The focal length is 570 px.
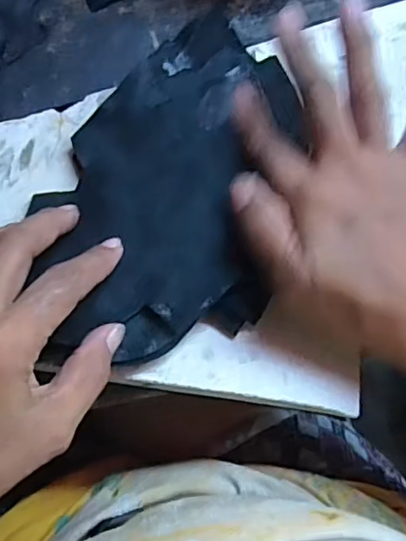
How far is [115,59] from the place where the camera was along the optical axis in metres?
0.366

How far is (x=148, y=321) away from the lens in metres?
0.277

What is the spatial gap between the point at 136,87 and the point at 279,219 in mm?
108

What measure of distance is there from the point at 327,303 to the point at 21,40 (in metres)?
0.250

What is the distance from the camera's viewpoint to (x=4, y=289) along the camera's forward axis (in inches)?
9.22

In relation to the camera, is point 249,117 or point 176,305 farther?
point 249,117

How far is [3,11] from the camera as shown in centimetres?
35.7

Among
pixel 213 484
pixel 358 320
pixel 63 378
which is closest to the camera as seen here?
pixel 63 378

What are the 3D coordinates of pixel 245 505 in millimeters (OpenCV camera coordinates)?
(19, 110, 271)

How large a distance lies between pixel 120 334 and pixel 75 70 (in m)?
0.186

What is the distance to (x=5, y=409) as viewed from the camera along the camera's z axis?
214mm

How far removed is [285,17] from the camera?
0.299 m

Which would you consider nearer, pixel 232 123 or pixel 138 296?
pixel 138 296

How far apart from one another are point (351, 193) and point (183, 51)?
130mm

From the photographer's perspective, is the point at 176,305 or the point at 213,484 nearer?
the point at 176,305

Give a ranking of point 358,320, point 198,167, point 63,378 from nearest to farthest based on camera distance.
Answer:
point 63,378 < point 358,320 < point 198,167

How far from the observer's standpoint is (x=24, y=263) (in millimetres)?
244

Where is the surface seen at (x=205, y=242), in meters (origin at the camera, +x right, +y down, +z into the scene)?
(0.000, -0.013, 0.284)

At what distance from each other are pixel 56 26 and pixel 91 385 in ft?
0.798

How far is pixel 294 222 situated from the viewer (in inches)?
10.64

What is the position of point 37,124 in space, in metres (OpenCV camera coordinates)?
(-0.094, -0.083, 0.320)

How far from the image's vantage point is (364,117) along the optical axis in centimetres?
28.6

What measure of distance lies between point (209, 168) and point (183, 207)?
2.4cm
